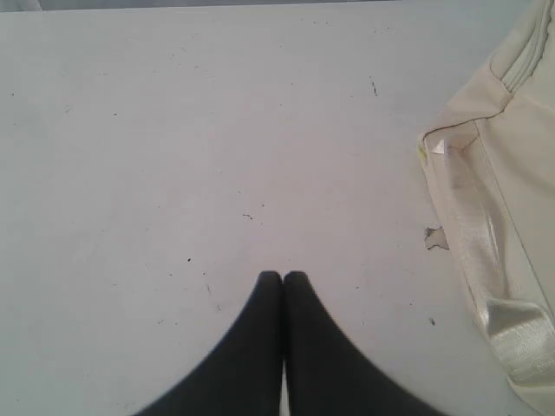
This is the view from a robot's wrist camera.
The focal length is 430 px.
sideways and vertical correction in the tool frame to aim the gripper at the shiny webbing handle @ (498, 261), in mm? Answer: Right 124 millimetres; down 53 millimetres.
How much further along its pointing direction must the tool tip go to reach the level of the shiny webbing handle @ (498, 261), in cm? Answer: 11.4 centimetres.
